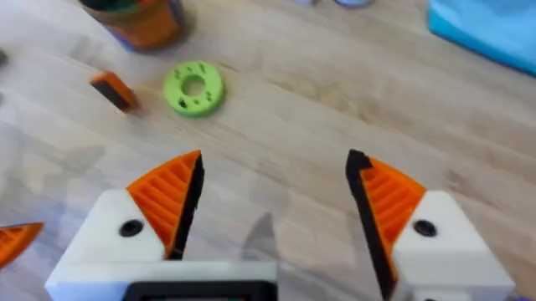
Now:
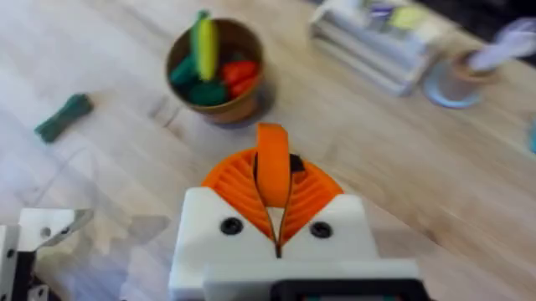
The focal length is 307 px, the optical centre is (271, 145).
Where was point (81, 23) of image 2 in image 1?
out of view
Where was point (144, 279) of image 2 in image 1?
[84, 208]
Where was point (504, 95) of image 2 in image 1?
out of view
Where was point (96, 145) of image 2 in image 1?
[18, 92]
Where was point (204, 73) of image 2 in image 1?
out of view
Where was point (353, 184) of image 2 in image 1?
[282, 84]
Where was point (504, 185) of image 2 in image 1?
[413, 63]
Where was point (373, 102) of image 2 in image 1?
[290, 13]
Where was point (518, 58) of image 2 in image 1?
out of view
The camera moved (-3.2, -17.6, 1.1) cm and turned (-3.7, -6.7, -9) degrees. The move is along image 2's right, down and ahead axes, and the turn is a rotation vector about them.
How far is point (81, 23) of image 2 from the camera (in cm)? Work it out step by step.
Match in image 1: out of view, so can't triangulate
Depth by eye ≈ 57.9 cm
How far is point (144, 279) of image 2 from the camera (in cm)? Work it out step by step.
Match in image 1: (84, 208)
Lens distortion: small
Corrected for the turn = (84, 208) rotated by (3.7, 6.7, 9) degrees = (126, 159)
Parallax in y = 159 − 279 = -120 px
Pixels from centre = 159 − 145 = 14 px
Depth = (focal length × move down − pixels from centre × move ahead) / parallax = (307 × (-17.6) − 14 × 1.1) / (-120) = (-5403.2 − 15.4) / (-120) = -5418.6 / (-120) = 45.2 cm
